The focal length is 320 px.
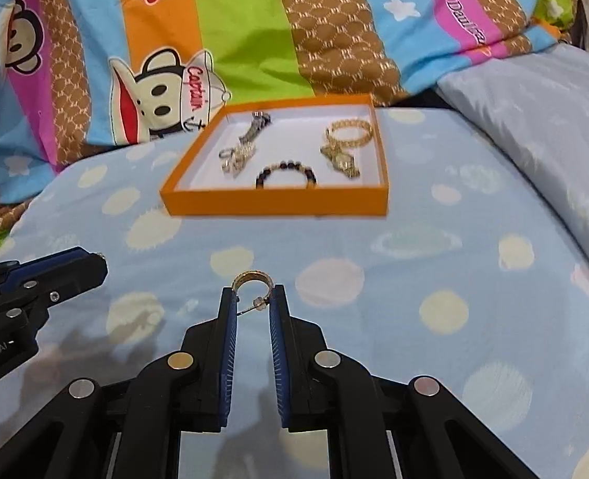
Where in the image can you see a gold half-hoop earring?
(251,281)

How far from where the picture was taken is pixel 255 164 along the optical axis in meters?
0.352

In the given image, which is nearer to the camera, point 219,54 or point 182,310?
point 182,310

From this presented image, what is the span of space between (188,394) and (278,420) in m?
0.115

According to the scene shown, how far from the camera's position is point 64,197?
365mm

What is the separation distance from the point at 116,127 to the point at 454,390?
0.585 meters

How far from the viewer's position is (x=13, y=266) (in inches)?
5.00

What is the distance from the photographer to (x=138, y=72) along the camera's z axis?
1.414ft

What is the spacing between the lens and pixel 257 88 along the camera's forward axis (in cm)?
48.0

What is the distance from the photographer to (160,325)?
0.216m

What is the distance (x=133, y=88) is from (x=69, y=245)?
11.50 inches

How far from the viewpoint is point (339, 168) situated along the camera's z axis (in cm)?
32.3

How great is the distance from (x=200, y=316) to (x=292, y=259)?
0.080 meters

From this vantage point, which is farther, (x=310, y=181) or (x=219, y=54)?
(x=219, y=54)

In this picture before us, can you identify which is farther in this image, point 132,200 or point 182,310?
point 132,200

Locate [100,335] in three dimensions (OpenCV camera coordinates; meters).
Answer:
(-0.149, 0.078, 0.213)

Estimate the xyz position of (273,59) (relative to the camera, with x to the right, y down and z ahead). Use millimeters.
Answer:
(-28, -289, 464)

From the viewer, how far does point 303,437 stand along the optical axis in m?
0.154
